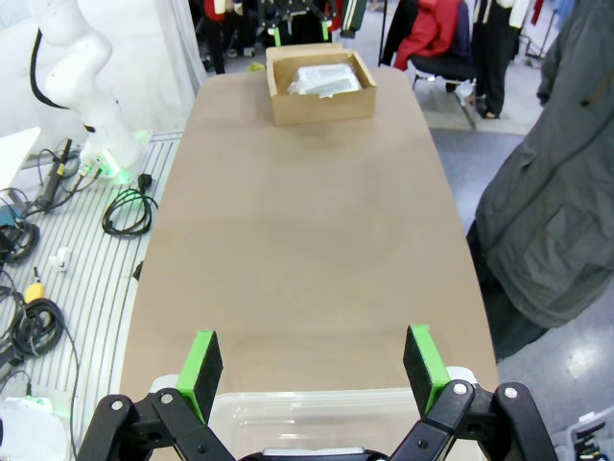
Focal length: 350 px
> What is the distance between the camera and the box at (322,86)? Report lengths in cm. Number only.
81.2
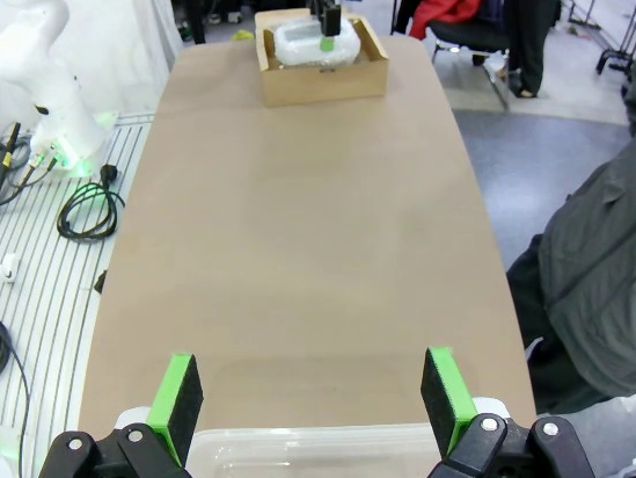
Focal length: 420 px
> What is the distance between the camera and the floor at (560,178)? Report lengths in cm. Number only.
192.4
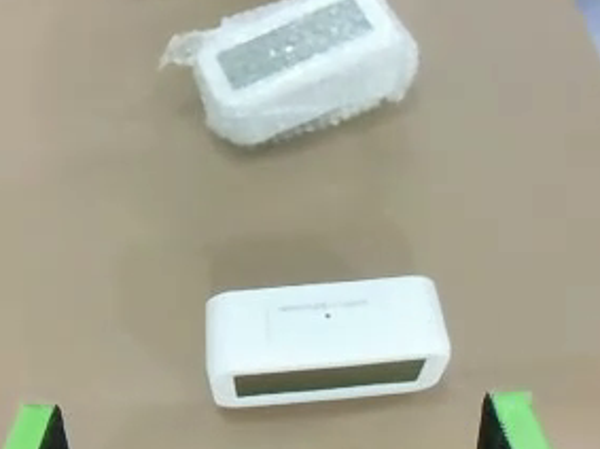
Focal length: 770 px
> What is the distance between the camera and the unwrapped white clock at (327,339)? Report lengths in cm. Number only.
41.4
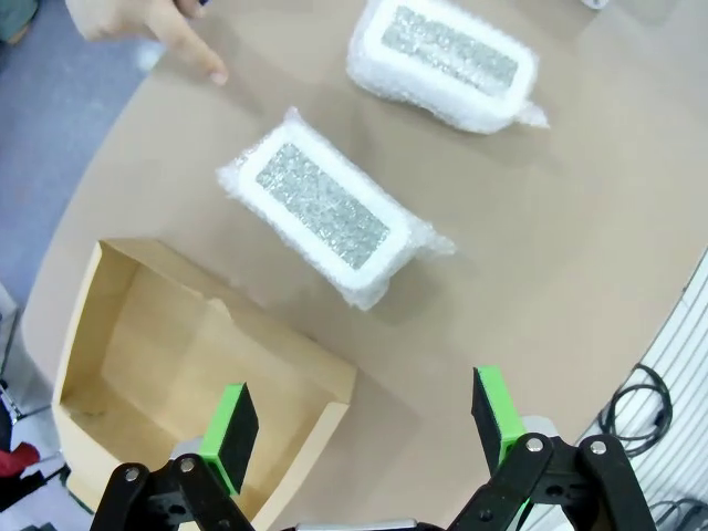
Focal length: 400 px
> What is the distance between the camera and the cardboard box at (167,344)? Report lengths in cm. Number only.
37.7
